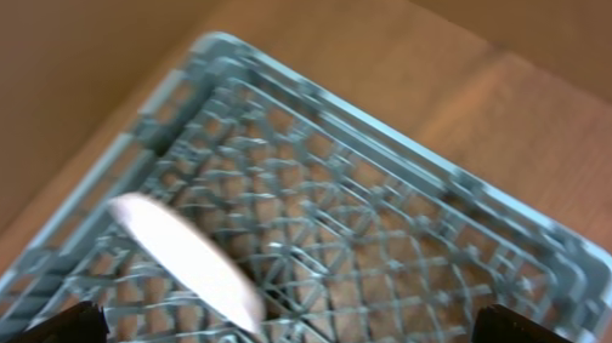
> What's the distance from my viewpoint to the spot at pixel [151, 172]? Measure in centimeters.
approximately 50.3 centimetres
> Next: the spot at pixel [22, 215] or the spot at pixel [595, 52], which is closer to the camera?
the spot at pixel [595, 52]
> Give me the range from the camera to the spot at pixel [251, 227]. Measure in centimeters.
approximately 48.3 centimetres
